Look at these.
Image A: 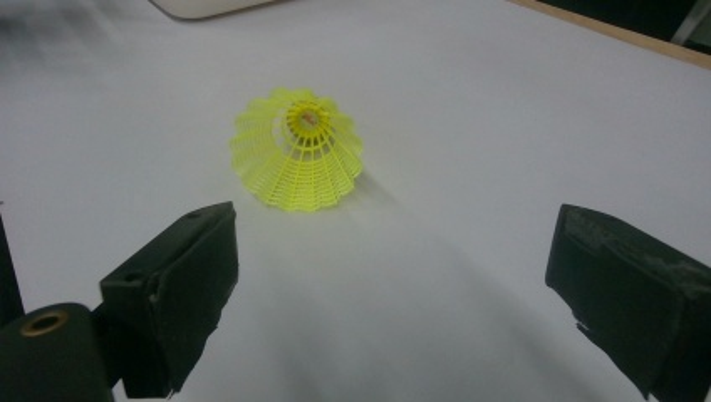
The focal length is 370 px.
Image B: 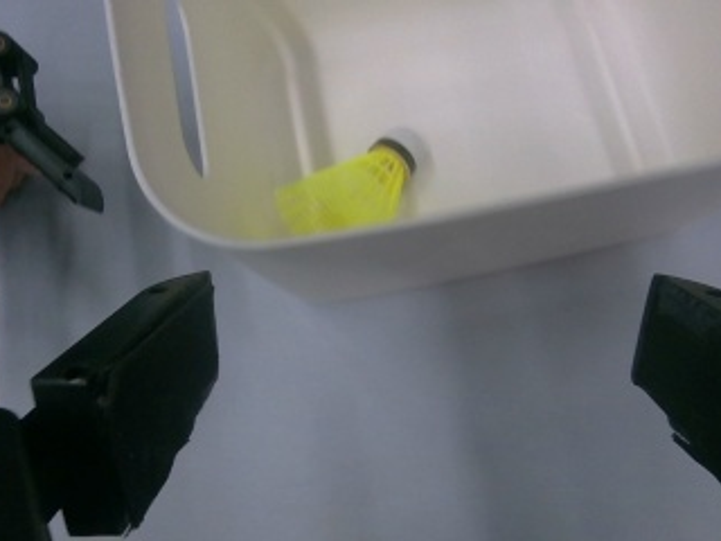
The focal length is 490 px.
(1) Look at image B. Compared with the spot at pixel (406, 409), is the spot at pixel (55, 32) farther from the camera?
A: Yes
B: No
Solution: A
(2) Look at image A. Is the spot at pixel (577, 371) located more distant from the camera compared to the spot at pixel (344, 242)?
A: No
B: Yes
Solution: A
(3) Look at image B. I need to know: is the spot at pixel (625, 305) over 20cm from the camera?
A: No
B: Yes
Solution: B
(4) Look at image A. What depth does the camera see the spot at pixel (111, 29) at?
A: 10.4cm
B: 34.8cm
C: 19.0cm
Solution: B
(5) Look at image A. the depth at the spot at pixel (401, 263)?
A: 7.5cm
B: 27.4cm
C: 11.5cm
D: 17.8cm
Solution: D
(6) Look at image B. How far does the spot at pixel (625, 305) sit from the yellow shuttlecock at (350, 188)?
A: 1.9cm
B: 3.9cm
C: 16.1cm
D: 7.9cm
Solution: C
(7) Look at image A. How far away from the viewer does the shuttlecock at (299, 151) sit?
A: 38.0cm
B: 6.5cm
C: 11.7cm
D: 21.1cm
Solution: D
